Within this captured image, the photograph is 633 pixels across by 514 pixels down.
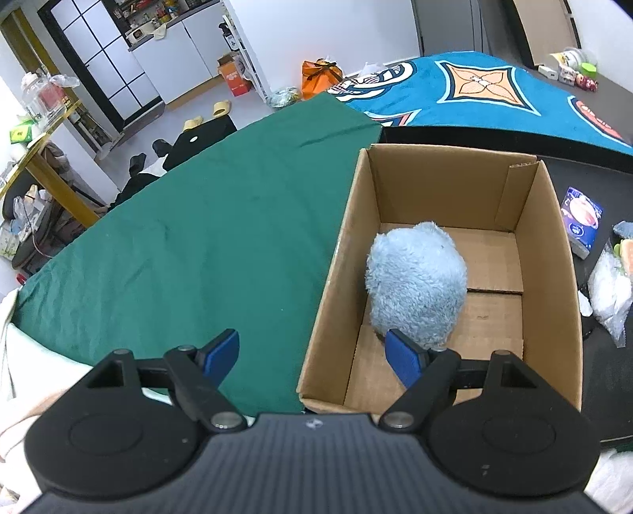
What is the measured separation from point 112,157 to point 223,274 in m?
2.674

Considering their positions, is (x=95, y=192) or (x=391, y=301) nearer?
(x=391, y=301)

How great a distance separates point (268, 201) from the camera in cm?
39.3

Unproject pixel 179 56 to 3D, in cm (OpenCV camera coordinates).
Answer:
(-110.6, -171.6, 180.7)

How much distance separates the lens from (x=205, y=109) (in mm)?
1854

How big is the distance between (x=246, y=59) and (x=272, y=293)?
156.4cm

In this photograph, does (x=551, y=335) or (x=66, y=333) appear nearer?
(x=551, y=335)

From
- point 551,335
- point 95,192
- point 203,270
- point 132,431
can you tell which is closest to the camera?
point 132,431

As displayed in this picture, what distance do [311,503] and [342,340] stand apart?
15.9 cm

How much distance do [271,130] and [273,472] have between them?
1.746 ft

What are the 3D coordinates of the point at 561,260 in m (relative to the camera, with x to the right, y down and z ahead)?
(0.157, -0.002, 0.137)

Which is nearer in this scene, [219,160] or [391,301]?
[391,301]

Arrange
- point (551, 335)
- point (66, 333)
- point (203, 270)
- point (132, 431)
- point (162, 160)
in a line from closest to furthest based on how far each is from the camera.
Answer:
point (132, 431)
point (551, 335)
point (203, 270)
point (66, 333)
point (162, 160)

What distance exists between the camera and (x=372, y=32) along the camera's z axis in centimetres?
115.6

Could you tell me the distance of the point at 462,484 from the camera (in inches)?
1.47

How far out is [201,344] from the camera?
0.303 meters

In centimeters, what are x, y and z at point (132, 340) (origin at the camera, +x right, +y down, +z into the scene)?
(-24.8, 10.6, 34.0)

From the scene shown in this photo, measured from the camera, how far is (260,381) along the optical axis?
26.1 centimetres

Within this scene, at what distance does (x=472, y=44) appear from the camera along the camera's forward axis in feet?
2.998

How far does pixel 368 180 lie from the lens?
0.232 meters

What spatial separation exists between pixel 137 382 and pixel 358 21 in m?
1.639

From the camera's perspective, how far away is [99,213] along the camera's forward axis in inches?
49.79

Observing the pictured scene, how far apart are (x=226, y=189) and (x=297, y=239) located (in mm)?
178
